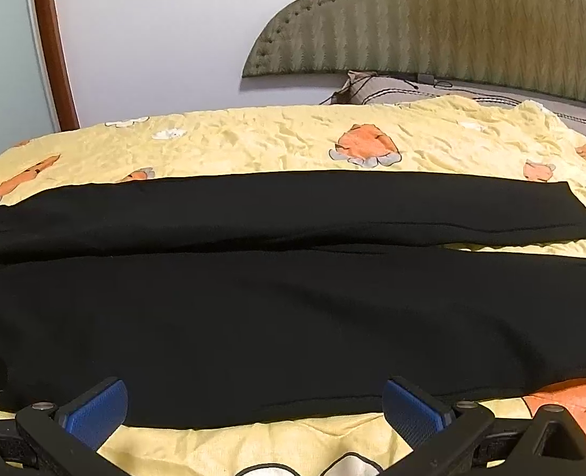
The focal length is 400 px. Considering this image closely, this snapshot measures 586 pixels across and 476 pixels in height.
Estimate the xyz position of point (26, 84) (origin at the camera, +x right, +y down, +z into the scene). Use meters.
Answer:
(-0.971, -0.618, 1.176)

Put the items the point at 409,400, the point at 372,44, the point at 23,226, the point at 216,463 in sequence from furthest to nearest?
the point at 372,44 > the point at 23,226 > the point at 216,463 > the point at 409,400

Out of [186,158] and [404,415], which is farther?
[186,158]

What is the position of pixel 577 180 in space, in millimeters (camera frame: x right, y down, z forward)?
(419, -99, 474)

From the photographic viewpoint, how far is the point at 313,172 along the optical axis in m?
0.45

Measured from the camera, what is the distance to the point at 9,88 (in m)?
1.07

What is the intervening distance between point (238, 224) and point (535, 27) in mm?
1577

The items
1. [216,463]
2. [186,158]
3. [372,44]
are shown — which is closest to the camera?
[216,463]

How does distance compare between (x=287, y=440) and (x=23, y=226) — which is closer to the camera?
(x=287, y=440)

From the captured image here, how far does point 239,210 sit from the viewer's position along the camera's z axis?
36.6cm

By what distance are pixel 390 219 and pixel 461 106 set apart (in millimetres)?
620

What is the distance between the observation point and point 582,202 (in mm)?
410

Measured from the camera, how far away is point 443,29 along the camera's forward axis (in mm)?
1252

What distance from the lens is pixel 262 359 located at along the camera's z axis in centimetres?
21.1

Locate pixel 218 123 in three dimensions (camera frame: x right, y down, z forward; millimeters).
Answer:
(-135, -218, 718)

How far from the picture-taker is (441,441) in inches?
2.81

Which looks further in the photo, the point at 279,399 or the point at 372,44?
the point at 372,44

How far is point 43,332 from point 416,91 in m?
1.11

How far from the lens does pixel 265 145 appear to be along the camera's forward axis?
1.906 feet

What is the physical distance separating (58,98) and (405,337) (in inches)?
65.34

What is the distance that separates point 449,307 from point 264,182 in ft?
0.83

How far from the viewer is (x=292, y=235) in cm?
32.9

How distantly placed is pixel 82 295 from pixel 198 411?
0.538 ft
